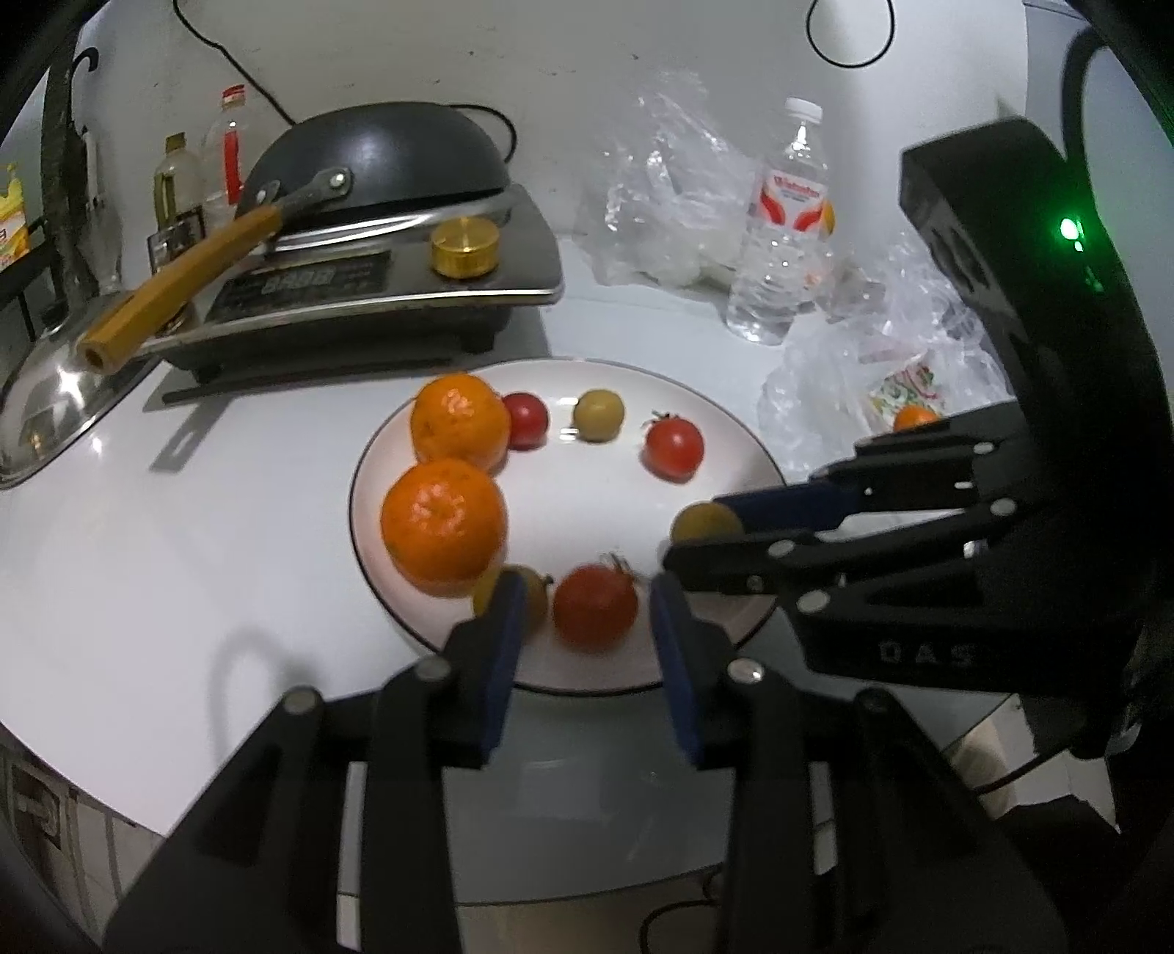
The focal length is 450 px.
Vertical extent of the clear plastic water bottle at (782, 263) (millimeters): 203
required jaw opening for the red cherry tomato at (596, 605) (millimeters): 24
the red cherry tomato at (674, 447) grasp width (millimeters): 27
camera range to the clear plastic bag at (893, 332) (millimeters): 306
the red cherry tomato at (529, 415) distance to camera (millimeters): 204
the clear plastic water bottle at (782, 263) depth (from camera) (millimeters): 315
